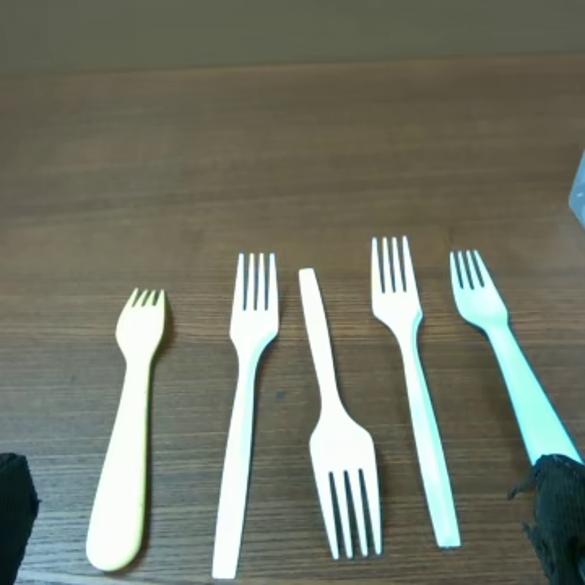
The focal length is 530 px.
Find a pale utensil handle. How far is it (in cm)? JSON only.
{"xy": [117, 512], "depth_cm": 22.2}
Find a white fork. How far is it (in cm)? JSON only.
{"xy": [255, 303], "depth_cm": 31.0}
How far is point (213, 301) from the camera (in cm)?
31.4
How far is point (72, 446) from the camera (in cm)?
25.0
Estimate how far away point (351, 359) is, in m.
0.278
